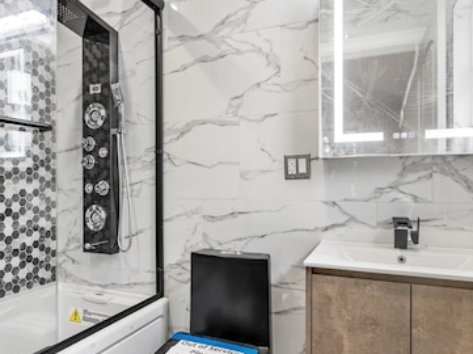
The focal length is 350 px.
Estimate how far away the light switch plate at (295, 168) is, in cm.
179.0
